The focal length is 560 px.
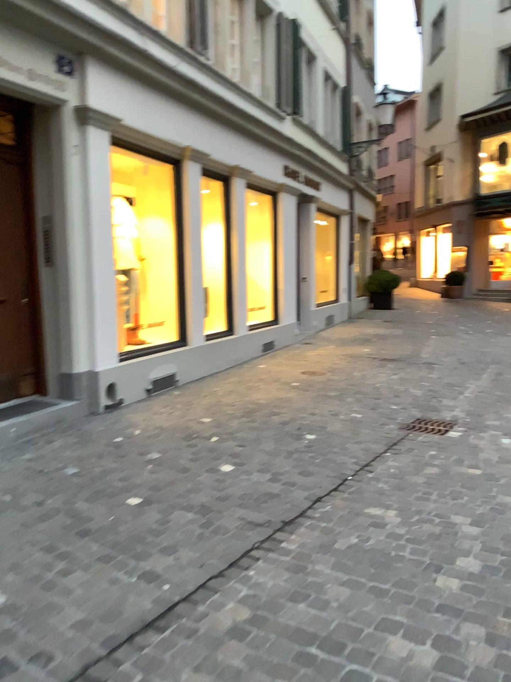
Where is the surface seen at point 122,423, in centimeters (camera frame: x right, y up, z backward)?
(-114, -78, -487)

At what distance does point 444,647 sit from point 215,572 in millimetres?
1028

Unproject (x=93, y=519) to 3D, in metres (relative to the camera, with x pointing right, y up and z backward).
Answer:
(-0.88, -1.02, -3.08)

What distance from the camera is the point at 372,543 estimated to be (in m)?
2.79

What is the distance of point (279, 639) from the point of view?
2080 mm

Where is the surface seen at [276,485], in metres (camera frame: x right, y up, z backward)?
(0.14, -0.97, -3.59)

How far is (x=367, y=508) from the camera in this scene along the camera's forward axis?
320 centimetres

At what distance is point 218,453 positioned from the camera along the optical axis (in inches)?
164

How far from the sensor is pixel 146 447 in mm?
4262

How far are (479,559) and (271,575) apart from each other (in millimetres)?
955

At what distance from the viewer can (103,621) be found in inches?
87.4

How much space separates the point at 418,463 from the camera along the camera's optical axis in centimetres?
391

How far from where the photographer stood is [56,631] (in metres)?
2.15

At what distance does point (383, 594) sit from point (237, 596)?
61cm

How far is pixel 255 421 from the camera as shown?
196 inches

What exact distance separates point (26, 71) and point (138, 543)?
3600mm
